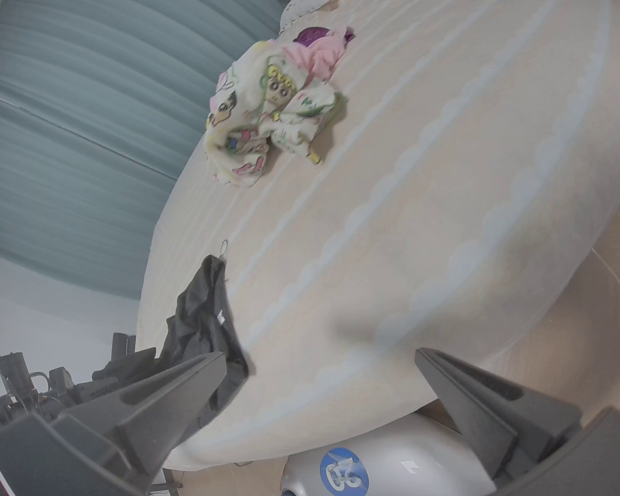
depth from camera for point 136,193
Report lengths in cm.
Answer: 138.4 cm
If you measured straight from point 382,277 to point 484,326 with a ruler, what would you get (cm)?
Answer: 6.5 cm
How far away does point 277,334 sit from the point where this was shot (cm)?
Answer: 17.2 cm
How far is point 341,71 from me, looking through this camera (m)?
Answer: 0.249 m
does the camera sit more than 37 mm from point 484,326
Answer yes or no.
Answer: yes
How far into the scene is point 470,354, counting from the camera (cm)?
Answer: 8.3 cm
